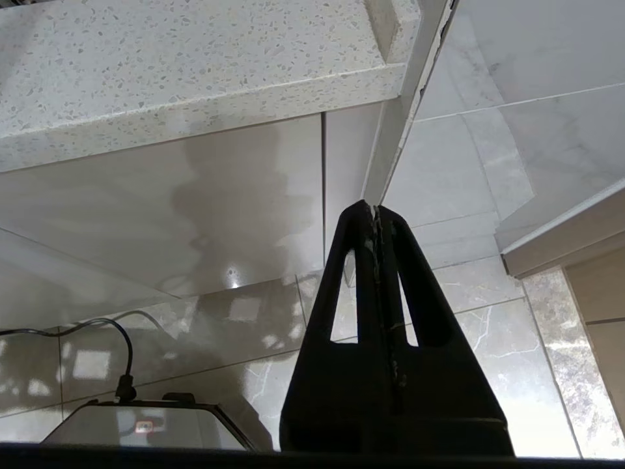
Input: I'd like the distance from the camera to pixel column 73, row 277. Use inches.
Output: Maybe 27.8 in.
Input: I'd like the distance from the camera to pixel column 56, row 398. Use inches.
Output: Maybe 43.4 in.
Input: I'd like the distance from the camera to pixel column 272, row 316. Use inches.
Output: Maybe 44.0 in.
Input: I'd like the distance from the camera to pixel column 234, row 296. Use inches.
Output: Maybe 44.6 in.
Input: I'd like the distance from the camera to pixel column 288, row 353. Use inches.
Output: Maybe 42.9 in.
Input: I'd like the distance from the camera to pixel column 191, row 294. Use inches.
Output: Maybe 42.1 in.
